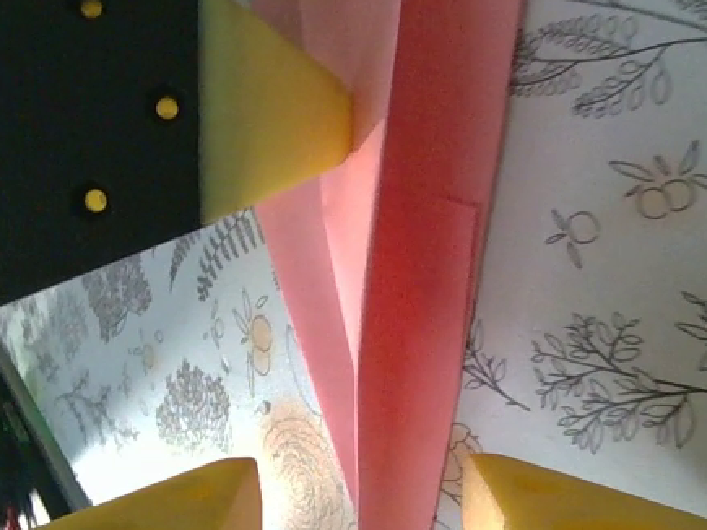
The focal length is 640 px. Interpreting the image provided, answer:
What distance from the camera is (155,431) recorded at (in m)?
0.247

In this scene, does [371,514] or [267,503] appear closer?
[371,514]

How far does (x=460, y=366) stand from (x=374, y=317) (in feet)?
0.068

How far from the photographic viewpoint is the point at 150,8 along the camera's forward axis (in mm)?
89

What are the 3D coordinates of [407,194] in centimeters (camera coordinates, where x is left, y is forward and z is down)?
(-1.1, 13.4, -1.5)

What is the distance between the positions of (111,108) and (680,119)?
0.280ft

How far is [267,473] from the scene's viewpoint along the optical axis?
18.9cm

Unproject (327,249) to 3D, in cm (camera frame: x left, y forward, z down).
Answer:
(0.7, 16.0, -0.4)

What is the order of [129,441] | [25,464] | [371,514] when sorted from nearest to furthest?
[371,514] < [129,441] < [25,464]

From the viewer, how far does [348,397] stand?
0.157 meters

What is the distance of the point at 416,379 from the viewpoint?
136 mm

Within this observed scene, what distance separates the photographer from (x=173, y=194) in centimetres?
9.3

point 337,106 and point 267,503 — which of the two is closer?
point 337,106

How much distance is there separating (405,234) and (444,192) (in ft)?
0.041

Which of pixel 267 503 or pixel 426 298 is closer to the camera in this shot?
pixel 426 298

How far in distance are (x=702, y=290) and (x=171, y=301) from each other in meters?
0.180

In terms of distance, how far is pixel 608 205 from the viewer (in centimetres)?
10.7

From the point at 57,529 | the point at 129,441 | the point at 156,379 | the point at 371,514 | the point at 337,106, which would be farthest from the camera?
the point at 129,441

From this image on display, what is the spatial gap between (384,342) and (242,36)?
70 mm

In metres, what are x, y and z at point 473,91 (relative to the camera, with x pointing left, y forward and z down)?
(-0.024, 0.124, -0.034)

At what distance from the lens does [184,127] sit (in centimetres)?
9.3

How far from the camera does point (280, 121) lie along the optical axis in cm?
10.4

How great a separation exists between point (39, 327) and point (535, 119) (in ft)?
1.059
